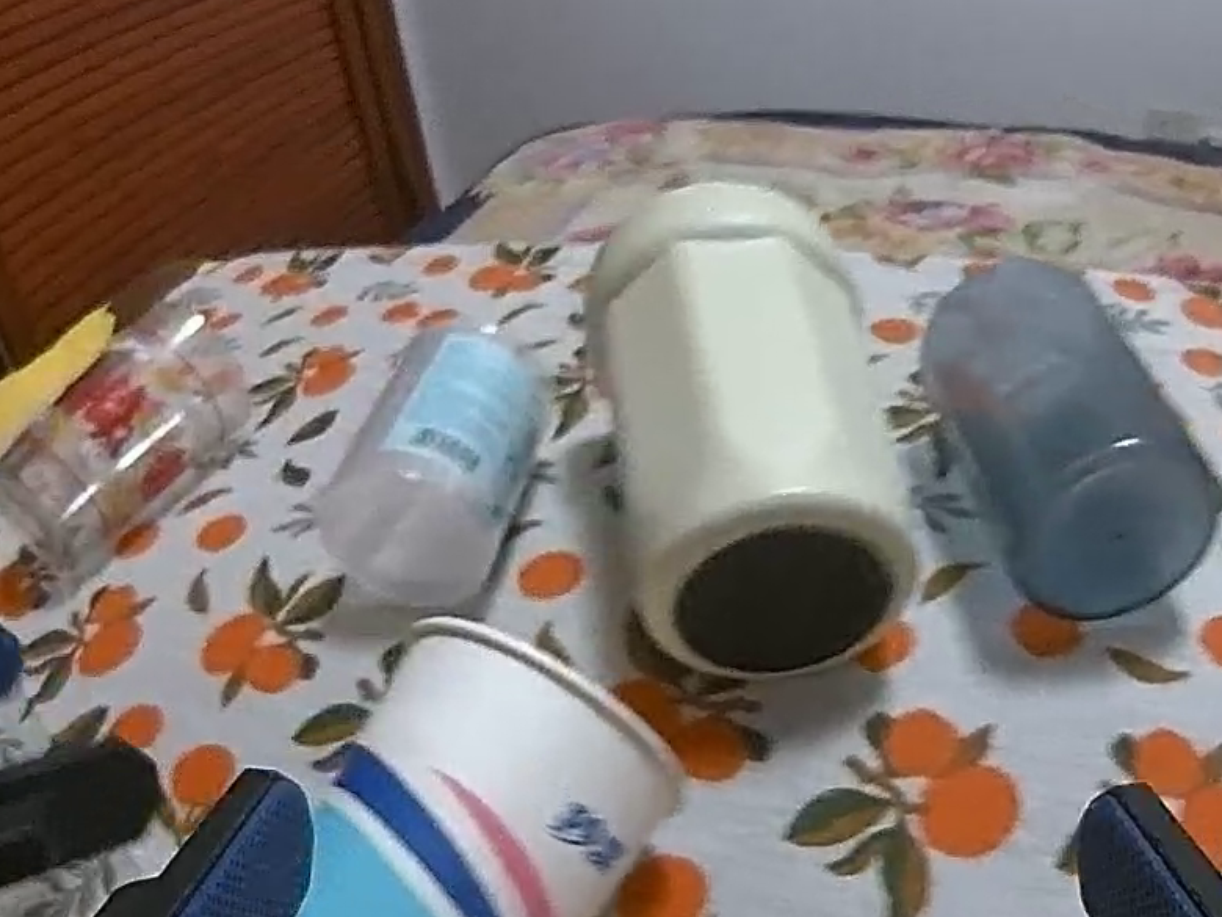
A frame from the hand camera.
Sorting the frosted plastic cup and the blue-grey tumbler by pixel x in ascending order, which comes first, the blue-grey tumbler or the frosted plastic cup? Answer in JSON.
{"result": "the frosted plastic cup"}

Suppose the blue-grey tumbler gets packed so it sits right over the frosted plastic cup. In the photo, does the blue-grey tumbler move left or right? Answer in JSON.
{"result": "left"}

